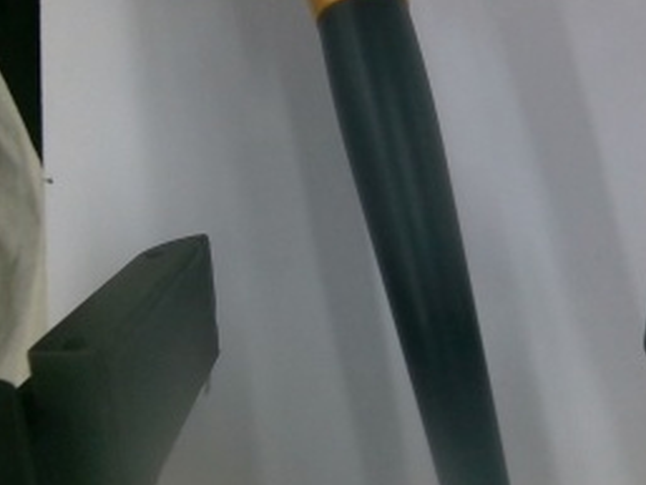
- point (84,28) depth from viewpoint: 205 mm
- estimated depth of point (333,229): 181 mm
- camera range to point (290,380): 179 mm
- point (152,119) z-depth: 196 mm
